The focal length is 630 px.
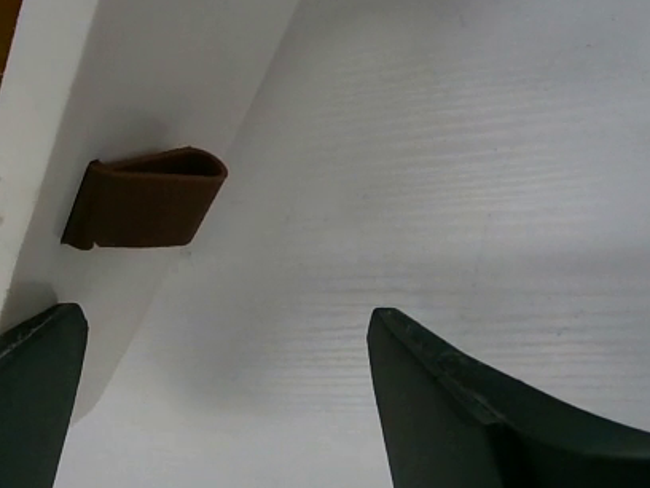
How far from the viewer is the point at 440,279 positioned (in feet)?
0.799

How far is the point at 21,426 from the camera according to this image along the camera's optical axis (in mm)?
105

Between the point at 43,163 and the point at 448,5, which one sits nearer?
the point at 43,163

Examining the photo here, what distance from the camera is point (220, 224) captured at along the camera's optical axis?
0.887 feet

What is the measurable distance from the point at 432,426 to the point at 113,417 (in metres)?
0.273

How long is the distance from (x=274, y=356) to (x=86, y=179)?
0.181 metres

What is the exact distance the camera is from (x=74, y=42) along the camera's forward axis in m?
0.094

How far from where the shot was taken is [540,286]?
231mm

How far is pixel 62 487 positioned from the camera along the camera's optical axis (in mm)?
367

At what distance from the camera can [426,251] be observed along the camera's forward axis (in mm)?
242

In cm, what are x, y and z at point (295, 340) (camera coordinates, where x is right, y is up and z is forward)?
(-1.3, -4.2, 27.5)

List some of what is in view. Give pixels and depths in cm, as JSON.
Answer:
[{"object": "table", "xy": [512, 94], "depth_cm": 21.5}]

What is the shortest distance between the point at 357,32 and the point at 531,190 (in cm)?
8.2

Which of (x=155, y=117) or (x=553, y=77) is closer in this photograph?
(x=155, y=117)

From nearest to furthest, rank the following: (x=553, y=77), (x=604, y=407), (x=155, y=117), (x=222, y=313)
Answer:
(x=155, y=117)
(x=553, y=77)
(x=604, y=407)
(x=222, y=313)

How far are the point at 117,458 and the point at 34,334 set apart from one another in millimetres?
258

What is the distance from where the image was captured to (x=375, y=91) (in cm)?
23.1

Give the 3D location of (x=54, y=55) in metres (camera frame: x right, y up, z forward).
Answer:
(-0.043, 0.030, 0.095)
